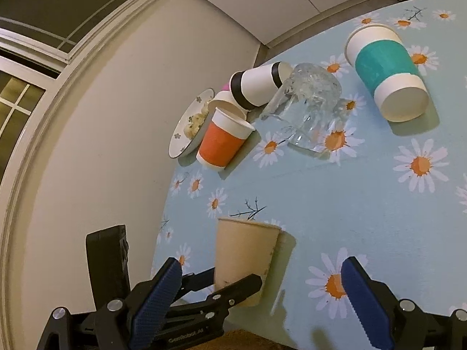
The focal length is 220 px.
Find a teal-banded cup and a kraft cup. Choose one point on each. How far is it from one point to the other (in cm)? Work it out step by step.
Teal-banded cup: at (375, 50), depth ≈ 15.0 cm
Kraft cup: at (245, 243), depth ≈ 20.3 cm
Difference across the image ≈ 21.9 cm
Depth difference = 20.3 − 15.0 = 5.3 cm
Distance = √(difference across the image² + depth difference²) = √(21.9² + 5.3²) = 22.5 cm
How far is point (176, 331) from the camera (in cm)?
12.7
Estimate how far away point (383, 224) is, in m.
0.171
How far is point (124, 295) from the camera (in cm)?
12.9
